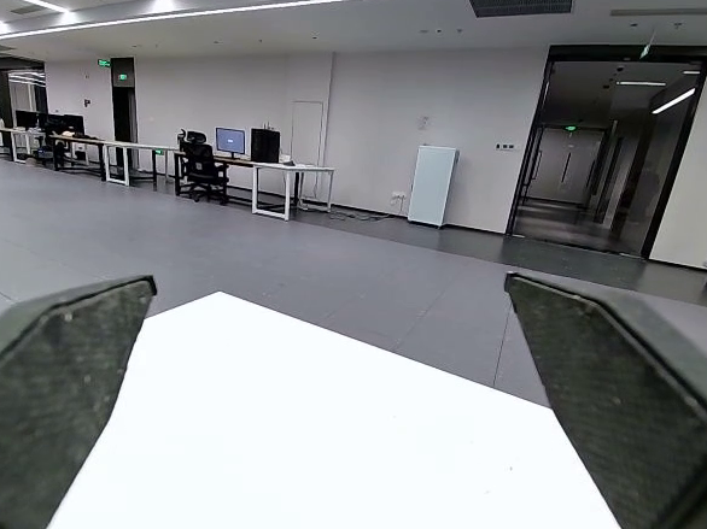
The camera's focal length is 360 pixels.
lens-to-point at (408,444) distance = 335 millimetres
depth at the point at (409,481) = 297 millimetres
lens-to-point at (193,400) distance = 362 millimetres
